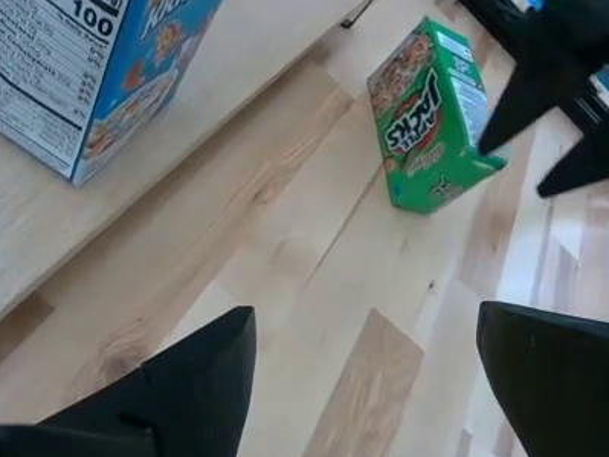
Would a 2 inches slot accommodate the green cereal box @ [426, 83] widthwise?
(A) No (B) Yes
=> A
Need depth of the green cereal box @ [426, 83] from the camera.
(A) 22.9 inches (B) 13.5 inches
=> B
